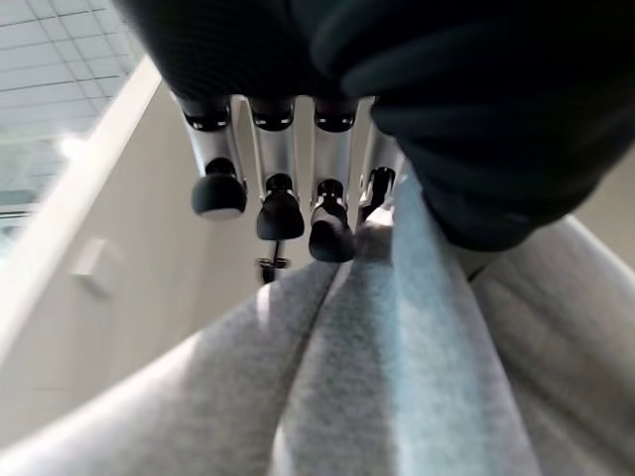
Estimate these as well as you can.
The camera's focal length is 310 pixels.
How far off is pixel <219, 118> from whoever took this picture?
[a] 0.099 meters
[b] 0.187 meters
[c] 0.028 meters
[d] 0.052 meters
[a] 0.099 meters

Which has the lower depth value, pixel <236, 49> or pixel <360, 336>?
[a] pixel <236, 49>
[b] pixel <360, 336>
[a] pixel <236, 49>

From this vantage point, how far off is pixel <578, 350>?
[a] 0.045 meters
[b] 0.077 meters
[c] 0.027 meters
[b] 0.077 meters

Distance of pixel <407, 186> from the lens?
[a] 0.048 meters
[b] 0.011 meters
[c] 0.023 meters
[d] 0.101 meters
[d] 0.101 meters

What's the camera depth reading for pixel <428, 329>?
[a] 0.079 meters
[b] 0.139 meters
[a] 0.079 meters

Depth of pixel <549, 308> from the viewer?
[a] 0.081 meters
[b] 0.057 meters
[a] 0.081 meters

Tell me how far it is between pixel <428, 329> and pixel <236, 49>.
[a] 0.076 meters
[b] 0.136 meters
[a] 0.076 meters

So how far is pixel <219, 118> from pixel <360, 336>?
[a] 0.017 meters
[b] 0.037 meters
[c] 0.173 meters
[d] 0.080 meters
[d] 0.080 meters

